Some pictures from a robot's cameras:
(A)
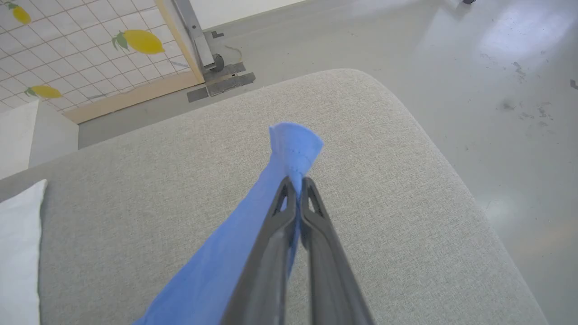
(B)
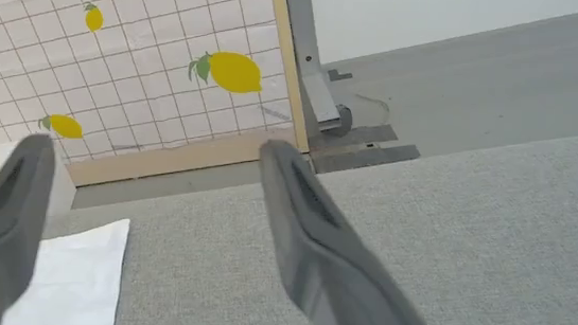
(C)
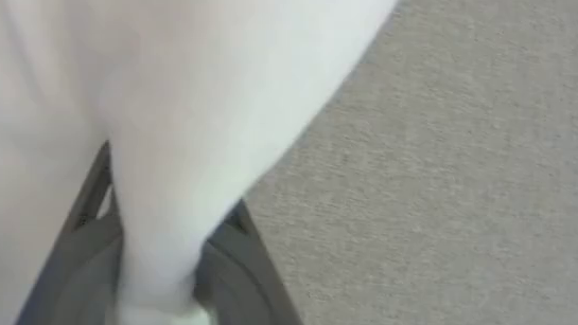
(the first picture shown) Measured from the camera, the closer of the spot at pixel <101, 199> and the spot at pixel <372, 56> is the spot at pixel <101, 199>.
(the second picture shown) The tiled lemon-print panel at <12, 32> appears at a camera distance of 79.8 cm.
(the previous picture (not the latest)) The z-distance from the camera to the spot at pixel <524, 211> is 39.0 cm.
